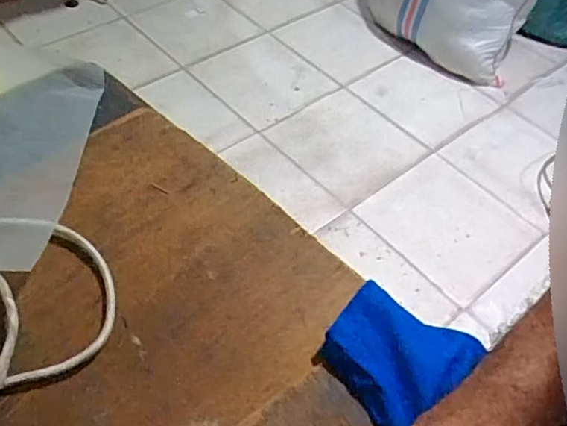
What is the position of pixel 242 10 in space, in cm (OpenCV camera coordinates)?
(-17.6, -86.7, 233.9)

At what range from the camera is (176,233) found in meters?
0.516

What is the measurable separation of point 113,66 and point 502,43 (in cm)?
139.6

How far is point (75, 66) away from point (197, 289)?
0.312 m

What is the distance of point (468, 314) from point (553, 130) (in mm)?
858

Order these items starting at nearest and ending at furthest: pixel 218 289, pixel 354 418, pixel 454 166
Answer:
pixel 354 418, pixel 218 289, pixel 454 166

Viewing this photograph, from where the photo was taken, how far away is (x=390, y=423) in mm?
430

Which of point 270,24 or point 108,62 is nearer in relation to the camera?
point 108,62

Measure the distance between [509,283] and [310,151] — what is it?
68.1 centimetres

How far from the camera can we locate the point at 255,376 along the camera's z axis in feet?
1.472

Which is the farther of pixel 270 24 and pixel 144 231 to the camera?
pixel 270 24

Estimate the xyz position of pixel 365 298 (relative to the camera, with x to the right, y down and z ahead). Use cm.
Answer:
(7.0, 7.4, 49.7)

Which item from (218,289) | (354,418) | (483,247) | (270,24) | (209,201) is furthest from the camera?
(270,24)

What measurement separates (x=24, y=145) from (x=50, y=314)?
0.198 m

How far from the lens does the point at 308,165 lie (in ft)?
5.758

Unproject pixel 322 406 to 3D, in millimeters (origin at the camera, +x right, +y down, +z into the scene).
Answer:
(29, 147, 437)

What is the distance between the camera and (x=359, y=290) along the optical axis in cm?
50.3

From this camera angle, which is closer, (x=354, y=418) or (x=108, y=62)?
(x=354, y=418)

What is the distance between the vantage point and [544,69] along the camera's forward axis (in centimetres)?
222.2

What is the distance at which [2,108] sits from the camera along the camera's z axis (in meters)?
0.563

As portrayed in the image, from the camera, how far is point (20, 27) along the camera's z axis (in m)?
2.037

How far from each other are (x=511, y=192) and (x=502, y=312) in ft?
1.553

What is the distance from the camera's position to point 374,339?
1.537ft
